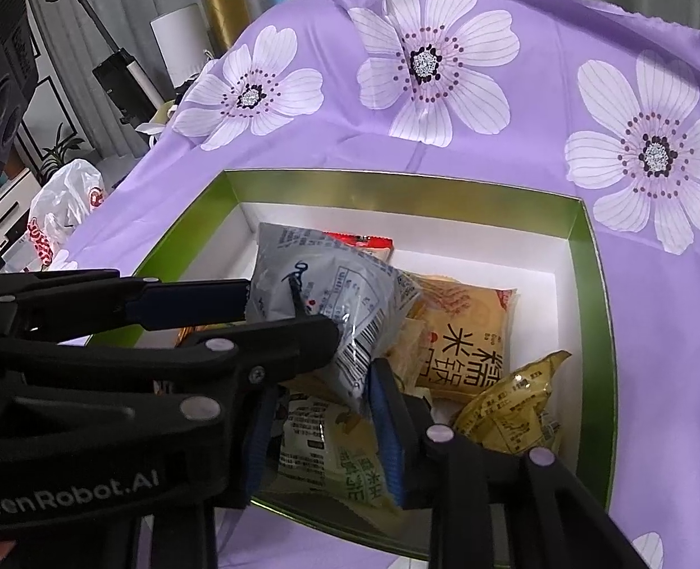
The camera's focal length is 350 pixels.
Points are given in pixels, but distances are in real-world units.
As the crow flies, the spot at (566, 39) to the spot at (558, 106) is 85 mm.
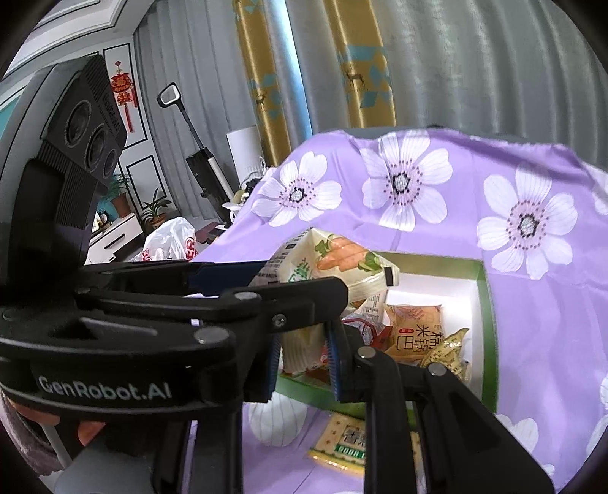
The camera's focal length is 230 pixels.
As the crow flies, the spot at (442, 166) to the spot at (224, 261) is 501 mm.
